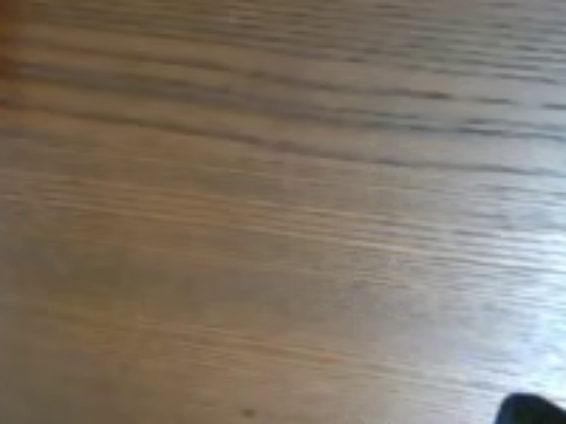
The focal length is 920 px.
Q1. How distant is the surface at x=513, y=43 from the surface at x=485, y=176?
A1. About 3.7 cm.

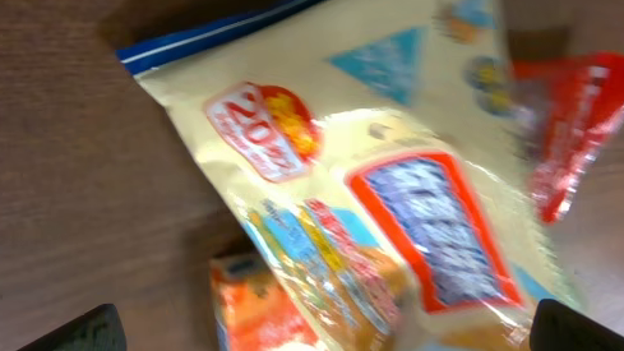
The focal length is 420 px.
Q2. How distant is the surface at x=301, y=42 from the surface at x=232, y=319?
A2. About 12.6 cm.

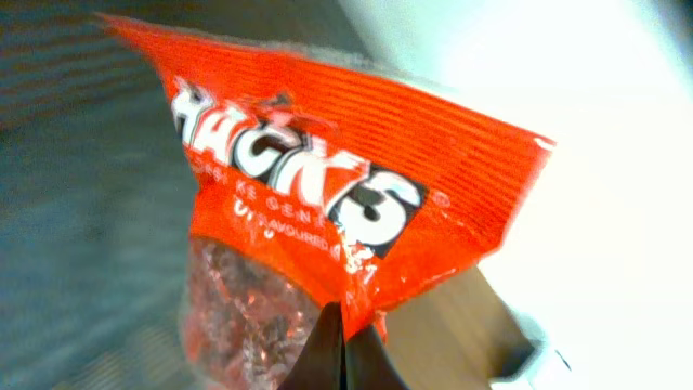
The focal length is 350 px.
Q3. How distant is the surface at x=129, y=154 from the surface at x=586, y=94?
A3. About 56.2 cm.

